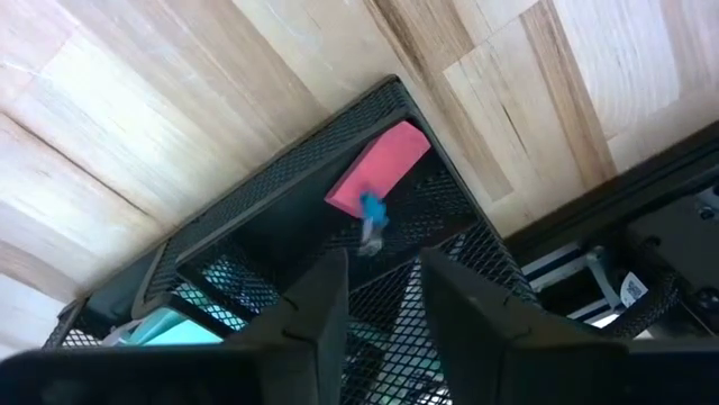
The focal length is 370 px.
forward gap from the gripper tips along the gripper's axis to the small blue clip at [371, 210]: 4.6 cm
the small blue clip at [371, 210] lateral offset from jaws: left: 0.5 cm
